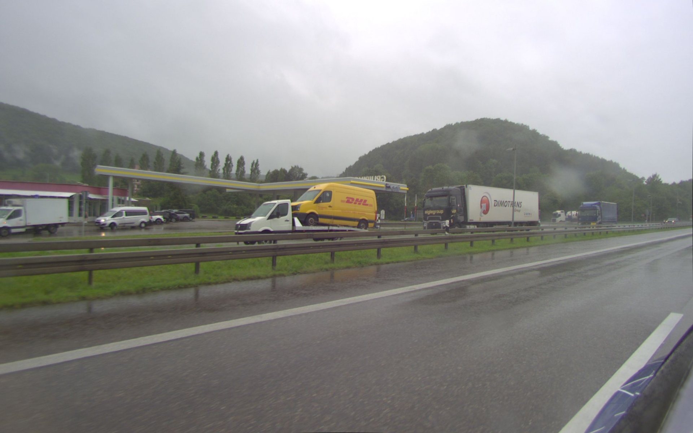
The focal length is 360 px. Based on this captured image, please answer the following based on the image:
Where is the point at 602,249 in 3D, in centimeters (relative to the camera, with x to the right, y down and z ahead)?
(1170, 162, 1607)

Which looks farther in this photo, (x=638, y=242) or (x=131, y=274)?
(x=638, y=242)

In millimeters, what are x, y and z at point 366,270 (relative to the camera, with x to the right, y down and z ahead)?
(666, 1487, 9512)

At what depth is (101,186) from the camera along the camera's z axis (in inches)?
1880

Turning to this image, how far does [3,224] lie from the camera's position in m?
28.0

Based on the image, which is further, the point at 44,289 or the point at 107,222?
the point at 107,222

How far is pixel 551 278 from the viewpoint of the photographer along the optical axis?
27.7 feet

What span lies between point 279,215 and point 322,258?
5262mm

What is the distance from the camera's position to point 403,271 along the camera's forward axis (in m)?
9.37

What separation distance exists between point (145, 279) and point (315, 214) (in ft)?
40.9

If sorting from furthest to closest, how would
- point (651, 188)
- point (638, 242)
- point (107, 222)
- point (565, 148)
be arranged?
point (107, 222) → point (638, 242) → point (565, 148) → point (651, 188)

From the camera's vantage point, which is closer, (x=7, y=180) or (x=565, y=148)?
(x=565, y=148)

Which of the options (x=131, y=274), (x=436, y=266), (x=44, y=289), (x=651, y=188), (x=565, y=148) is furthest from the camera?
(x=436, y=266)

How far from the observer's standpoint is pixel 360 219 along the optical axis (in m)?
20.8

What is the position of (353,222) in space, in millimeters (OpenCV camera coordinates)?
(692, 580, 20711)

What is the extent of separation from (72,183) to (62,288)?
1816 inches

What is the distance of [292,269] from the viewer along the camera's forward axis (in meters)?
9.12

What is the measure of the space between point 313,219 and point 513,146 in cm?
1952

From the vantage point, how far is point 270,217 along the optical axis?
17.4 m

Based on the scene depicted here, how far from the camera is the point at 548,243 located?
755 inches

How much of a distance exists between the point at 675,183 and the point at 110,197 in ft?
181

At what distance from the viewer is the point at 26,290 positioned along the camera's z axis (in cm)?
626

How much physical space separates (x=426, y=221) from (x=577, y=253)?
14.3 meters
